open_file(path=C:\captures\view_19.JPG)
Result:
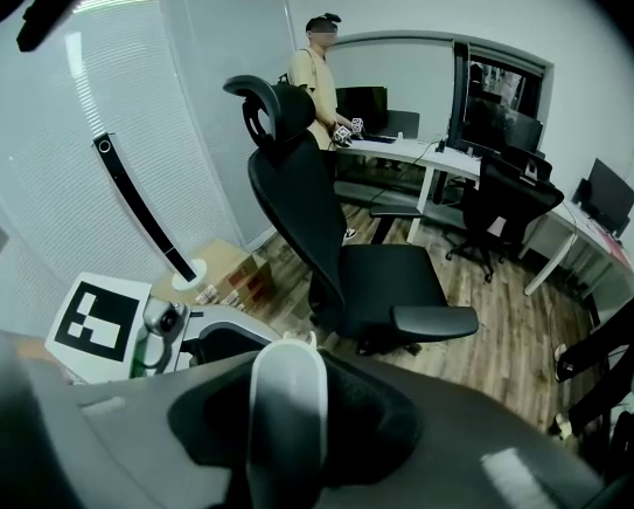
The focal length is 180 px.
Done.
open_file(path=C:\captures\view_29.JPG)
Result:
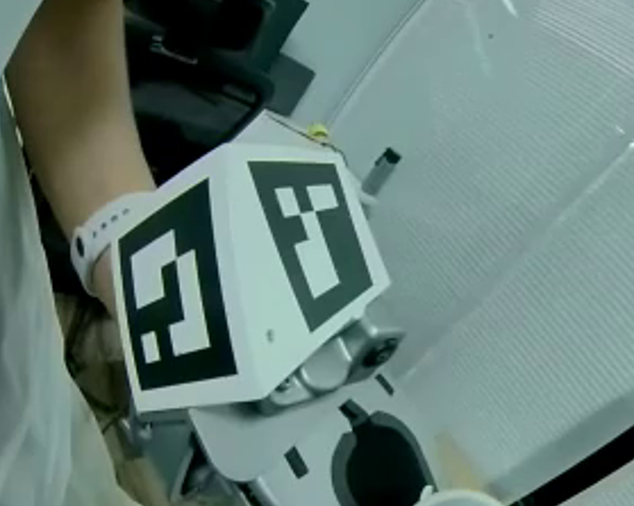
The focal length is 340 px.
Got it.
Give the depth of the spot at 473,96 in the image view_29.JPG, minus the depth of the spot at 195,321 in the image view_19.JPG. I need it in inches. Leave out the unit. 38.9
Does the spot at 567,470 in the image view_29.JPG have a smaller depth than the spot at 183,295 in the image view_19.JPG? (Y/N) Y
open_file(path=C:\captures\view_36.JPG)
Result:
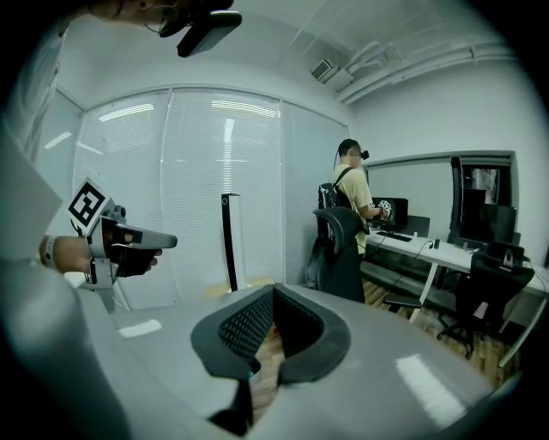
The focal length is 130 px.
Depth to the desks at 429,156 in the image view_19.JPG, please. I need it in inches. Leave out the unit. 42.6
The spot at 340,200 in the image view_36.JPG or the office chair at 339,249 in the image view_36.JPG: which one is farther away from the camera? spot at 340,200 in the image view_36.JPG
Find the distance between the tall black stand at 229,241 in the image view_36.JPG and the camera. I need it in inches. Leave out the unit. 35.9
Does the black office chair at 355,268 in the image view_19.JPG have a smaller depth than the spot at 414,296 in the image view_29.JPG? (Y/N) Y
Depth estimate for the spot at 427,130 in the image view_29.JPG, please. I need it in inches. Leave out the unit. 49.2
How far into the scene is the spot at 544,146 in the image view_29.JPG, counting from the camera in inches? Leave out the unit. 36.3
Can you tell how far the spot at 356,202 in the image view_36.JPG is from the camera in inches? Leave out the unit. 34.6
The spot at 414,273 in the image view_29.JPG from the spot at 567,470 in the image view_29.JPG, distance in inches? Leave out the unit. 32.9
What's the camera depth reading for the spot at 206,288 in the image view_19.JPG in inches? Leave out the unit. 32.7
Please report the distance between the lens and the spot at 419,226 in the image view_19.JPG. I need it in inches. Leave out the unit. 67.8
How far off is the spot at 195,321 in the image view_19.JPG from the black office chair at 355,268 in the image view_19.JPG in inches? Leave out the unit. 28.6
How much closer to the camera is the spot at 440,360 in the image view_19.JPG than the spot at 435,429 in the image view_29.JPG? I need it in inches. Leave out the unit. 9.4
